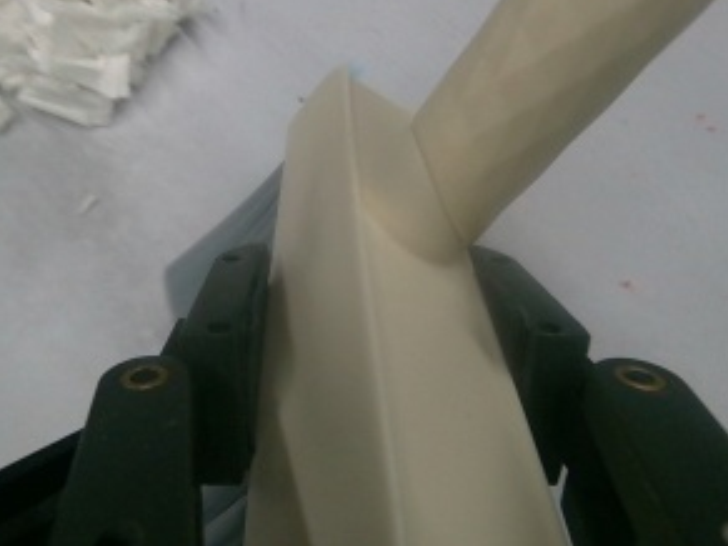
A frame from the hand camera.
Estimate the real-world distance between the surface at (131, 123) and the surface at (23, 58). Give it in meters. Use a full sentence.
The 3D distance between the surface at (131, 123) and the surface at (23, 58) comes to 0.05 metres.
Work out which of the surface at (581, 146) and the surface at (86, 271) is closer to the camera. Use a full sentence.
Comparing the surface at (581, 146) with the surface at (86, 271), the nearer to the camera is the surface at (86, 271).
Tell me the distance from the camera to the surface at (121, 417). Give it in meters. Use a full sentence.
Relative to the camera, the surface at (121, 417) sits at a depth of 0.06 metres.
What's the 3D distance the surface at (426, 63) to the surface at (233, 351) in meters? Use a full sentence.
A string stretched from the surface at (426, 63) to the surface at (233, 351) would measure 0.19 metres.
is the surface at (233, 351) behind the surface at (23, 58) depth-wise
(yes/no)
no
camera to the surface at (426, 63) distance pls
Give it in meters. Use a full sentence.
The distance between the lens and the surface at (426, 63) is 0.23 metres.
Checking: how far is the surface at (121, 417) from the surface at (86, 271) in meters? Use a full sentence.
Between the surface at (121, 417) and the surface at (86, 271), the distance is 0.14 metres.
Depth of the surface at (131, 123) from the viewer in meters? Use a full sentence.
The photo places the surface at (131, 123) at a depth of 0.21 metres.
